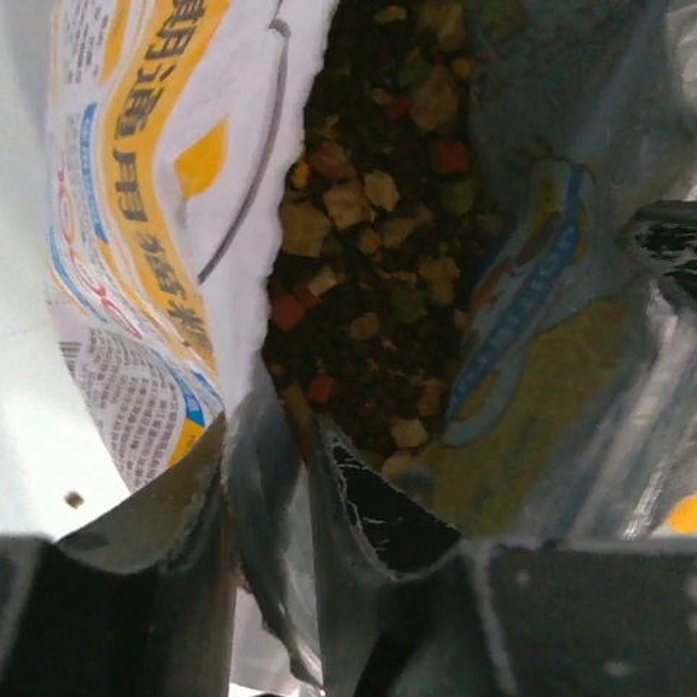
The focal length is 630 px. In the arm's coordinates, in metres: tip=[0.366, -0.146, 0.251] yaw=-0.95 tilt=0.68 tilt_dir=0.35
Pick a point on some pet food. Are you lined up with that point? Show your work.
Pet food: pixel (372, 247)
Going straight down, the gripper lands at: (193, 288)
Offset right in the picture ≈ 0.065 m
Offset up in the picture ≈ 0.033 m
Picture right, in the arm's axes = (cos(yaw), sin(yaw)) = (cos(-0.95), sin(-0.95)) = (0.582, -0.813)
Picture up, in the arm's axes = (-sin(yaw), cos(yaw)) = (0.813, 0.582)
Move = offset right × picture right + offset up × picture up = 0.065 × (0.582, -0.813) + 0.033 × (0.813, 0.582) = (0.065, -0.034) m
New position = tip + move = (0.366, -0.146) + (0.065, -0.034) = (0.431, -0.180) m
Length of the move = √(0.065² + (-0.034)²) = 0.073 m
Lined up (within 0.02 m)? 0.073 ≥ 0.02, so no
